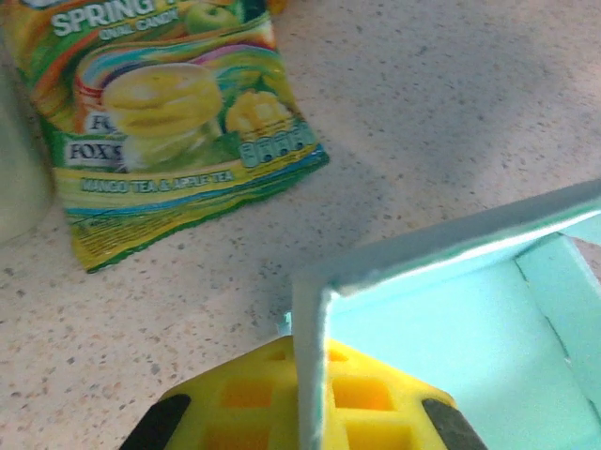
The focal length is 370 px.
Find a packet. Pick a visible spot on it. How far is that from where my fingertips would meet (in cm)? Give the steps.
Where the fingertips would meet: at (305, 358), depth ≈ 9.3 cm
Packet: at (174, 126), depth ≈ 16.8 cm
Forward = object depth − fingertip depth = 16.8 − 9.3 = 7.5 cm
Right of the fingertips ≈ -6.0 cm
Down from the fingertips ≈ -8.0 cm
Total distance = √(forward² + right² + down²) = √(7.5² + (-6.0)² + (-8.0)²) = 12.5 cm
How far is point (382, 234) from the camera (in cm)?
22.2
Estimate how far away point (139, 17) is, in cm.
16.4
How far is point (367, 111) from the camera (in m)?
0.23
